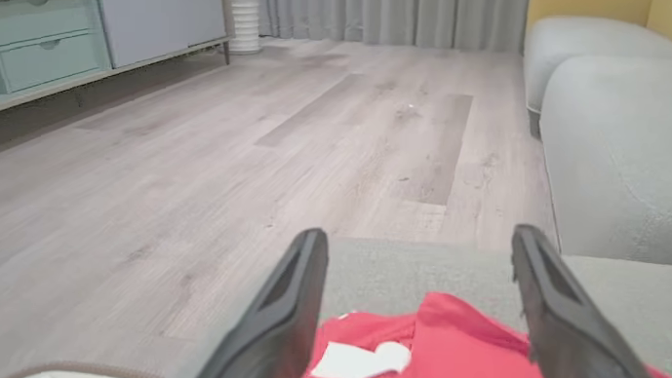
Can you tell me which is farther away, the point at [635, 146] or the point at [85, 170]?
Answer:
The point at [85, 170]
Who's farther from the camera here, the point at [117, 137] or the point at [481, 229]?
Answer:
The point at [117, 137]
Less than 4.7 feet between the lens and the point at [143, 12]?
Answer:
No
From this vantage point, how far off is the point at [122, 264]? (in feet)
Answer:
3.7 feet
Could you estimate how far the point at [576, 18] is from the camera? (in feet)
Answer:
7.4 feet
